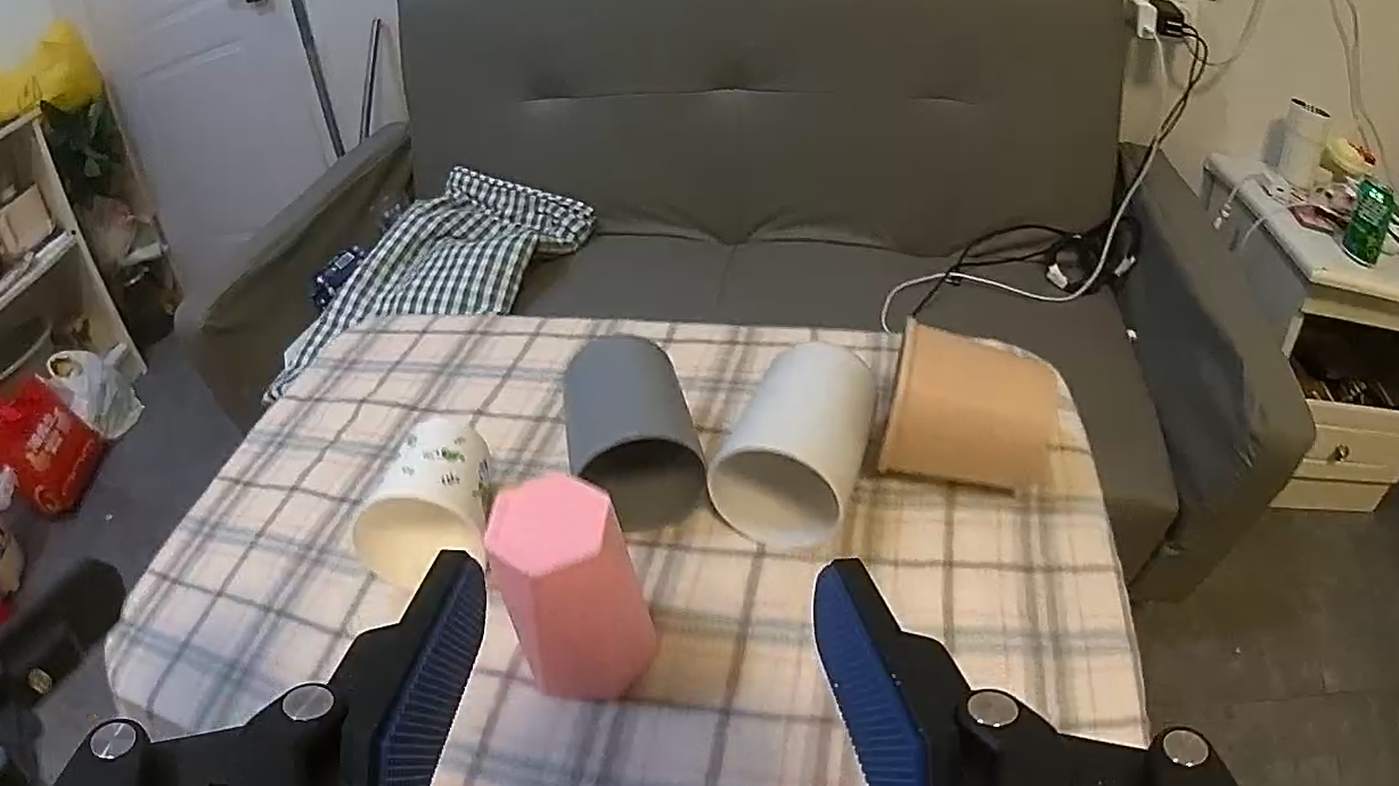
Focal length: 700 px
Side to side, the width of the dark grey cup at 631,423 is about 6.7 centimetres.
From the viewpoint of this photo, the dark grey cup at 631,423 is 34.7 centimetres away.
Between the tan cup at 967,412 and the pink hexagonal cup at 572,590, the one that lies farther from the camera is the tan cup.
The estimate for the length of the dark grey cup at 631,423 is 11.2 centimetres.
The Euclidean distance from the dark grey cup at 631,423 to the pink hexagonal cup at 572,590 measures 10.9 centimetres.
